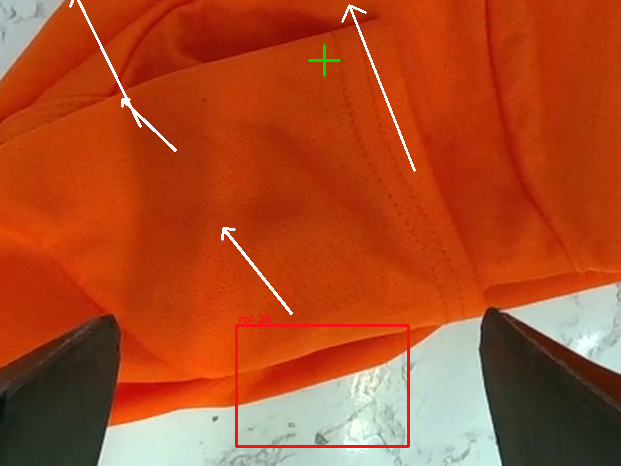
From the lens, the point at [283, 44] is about 0.196m away.
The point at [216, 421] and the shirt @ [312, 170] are 0.115m apart.
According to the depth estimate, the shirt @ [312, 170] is 0.194m from the camera.
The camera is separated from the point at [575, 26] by 0.205m.
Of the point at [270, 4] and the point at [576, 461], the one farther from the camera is the point at [270, 4].
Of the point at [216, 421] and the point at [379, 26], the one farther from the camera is the point at [216, 421].
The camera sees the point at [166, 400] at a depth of 0.212m.
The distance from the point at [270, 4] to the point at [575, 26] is 0.098m.
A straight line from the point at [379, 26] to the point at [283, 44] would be 0.030m long.
